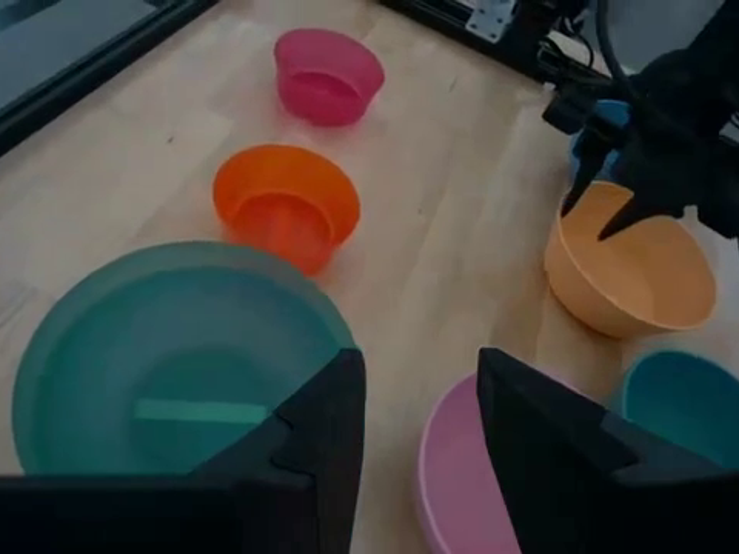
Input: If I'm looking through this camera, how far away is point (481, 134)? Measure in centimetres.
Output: Looks like 60.6 centimetres.
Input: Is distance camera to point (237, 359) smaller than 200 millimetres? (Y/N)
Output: N
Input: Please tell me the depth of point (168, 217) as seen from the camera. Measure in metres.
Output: It's about 0.417 metres away.
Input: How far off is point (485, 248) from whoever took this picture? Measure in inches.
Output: Somewhere near 19.7 inches.
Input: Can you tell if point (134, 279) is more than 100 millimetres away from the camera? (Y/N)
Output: Y
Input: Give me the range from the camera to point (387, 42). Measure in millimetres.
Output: Maybe 662 millimetres.
